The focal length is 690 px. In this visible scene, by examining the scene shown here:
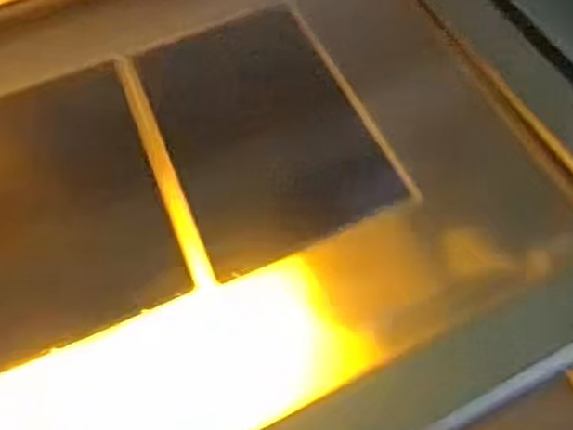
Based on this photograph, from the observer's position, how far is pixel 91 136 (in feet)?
3.262

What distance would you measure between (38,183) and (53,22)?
0.786 ft

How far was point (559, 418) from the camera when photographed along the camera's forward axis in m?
0.924

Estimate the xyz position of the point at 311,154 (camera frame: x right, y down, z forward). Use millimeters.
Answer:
(42, -100, 1105)

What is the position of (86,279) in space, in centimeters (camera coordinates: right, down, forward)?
(-26.5, 7.9, 99.9)

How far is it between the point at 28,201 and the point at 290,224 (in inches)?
15.10

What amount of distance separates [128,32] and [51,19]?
0.353ft

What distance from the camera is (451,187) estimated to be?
1019mm

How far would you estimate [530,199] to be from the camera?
2.901 ft

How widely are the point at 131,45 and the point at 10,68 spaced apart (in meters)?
0.166

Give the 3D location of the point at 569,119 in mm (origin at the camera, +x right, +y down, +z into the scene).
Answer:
(331, -113, 772)

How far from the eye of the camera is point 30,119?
976 millimetres

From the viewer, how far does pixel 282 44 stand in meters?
1.050

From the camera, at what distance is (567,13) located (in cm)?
161.5

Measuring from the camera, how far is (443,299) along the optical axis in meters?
1.000

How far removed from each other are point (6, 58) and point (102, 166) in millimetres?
209

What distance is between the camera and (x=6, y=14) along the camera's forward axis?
3.343 ft
